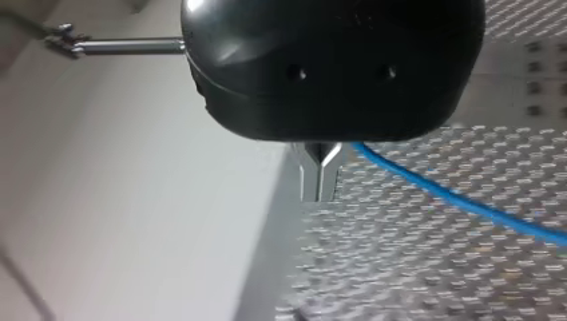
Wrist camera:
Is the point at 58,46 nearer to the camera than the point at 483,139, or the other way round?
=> The point at 483,139.
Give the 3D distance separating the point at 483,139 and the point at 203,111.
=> 35.0 cm.
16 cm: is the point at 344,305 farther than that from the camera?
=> Yes.
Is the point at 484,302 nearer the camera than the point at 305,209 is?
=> Yes.
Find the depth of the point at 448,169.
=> 40.2 cm.
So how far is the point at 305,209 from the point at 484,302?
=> 18.3 cm.
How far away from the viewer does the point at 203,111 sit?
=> 55.9 cm.
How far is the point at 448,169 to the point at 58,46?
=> 76.1 cm.
